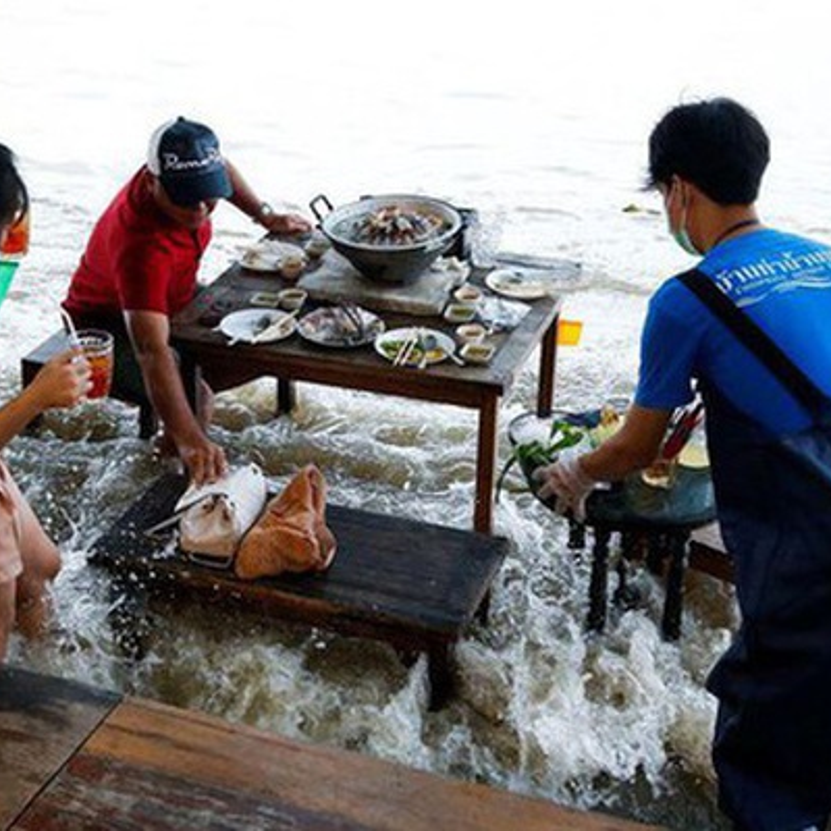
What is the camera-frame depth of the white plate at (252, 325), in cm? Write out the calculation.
Edges: (217, 325), (295, 325)
Physical size across the view ≈ 31.0 cm
Size in pixels = 295 − 217 = 78 px
Focal length ≈ 1260 px
Distance = focal length × physical size / size in pixels = 1260 × 31.0 / 78 = 500.8 cm
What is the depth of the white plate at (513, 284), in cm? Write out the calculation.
Edges: (485, 276), (549, 294)
Physical size across the view ≈ 28.1 cm
Size in pixels = √((549 − 485)² + (294 − 276)²) = 66 px
Distance = focal length × physical size / size in pixels = 1260 × 28.1 / 66 = 536.5 cm
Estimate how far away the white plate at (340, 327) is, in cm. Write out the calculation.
Edges: (296, 327), (385, 327)
Physical size across the view ≈ 34.6 cm
Size in pixels = 385 − 296 = 89 px
Distance = focal length × physical size / size in pixels = 1260 × 34.6 / 89 = 489.8 cm
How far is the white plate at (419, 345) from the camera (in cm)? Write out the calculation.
Edges: (373, 342), (455, 353)
Physical size across the view ≈ 31.3 cm
Size in pixels = √((455 − 373)² + (353 − 342)²) = 83 px
Distance = focal length × physical size / size in pixels = 1260 × 31.3 / 83 = 475.2 cm
